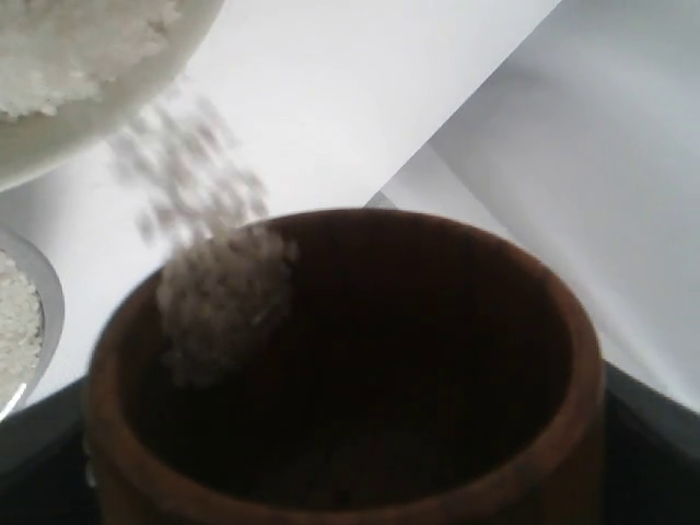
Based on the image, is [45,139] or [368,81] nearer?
[45,139]

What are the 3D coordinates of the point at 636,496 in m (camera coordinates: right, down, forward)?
(0.041, 0.037, 0.078)

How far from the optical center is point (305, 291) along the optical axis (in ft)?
0.370

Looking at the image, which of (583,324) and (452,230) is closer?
(583,324)

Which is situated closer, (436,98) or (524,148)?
(436,98)

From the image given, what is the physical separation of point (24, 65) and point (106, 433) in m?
0.091

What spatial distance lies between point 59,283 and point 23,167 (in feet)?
0.281

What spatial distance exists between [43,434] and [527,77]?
2.065ft

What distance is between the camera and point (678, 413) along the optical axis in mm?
77

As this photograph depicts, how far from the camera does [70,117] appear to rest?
0.431 ft

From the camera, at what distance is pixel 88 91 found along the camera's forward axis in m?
0.131

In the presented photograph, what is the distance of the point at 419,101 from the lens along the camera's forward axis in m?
0.419

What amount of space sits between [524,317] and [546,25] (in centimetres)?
61.1

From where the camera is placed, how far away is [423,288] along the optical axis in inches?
4.40

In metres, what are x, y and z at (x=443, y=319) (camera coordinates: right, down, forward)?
(0.020, 0.016, 0.112)

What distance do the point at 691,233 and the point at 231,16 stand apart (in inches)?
19.84

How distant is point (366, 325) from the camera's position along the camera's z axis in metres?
0.116

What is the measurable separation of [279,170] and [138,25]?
20.5 centimetres

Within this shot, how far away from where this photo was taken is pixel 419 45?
350 millimetres

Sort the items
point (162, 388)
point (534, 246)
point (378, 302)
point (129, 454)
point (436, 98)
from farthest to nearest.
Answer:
1. point (534, 246)
2. point (436, 98)
3. point (378, 302)
4. point (162, 388)
5. point (129, 454)

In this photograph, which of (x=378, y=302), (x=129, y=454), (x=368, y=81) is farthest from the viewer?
(x=368, y=81)

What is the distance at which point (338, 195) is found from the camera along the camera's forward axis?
1.447 ft

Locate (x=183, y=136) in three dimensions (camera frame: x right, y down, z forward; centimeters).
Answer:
(-7.5, -4.8, 24.6)
